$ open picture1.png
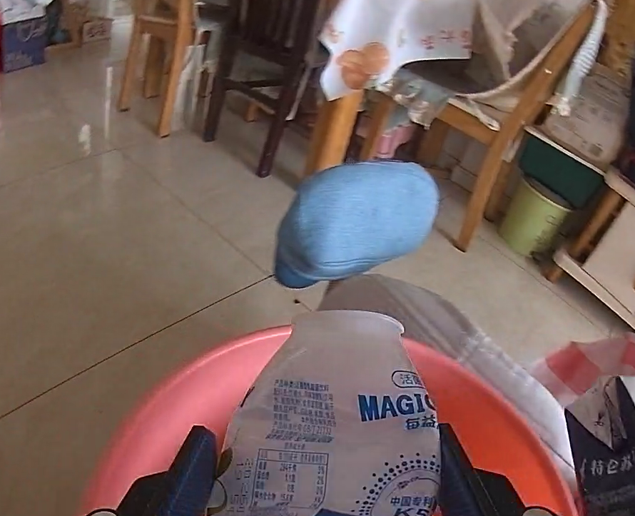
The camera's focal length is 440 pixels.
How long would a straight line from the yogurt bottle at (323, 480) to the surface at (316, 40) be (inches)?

approximately 47.5 inches

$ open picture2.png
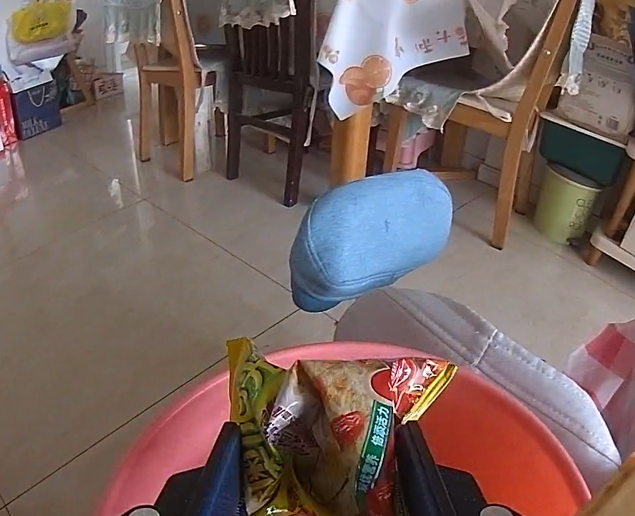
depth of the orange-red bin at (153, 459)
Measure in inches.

approximately 6.5 inches

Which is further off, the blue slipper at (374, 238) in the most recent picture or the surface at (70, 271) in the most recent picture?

the surface at (70, 271) in the most recent picture

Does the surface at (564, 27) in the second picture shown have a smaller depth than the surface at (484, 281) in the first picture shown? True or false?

true

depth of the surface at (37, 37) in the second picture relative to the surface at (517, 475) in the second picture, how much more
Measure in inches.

approximately 74.2 inches

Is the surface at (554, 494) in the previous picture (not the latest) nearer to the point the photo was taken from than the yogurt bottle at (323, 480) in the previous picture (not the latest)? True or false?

false

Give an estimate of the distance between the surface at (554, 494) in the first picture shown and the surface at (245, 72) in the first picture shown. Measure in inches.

approximately 61.0 inches

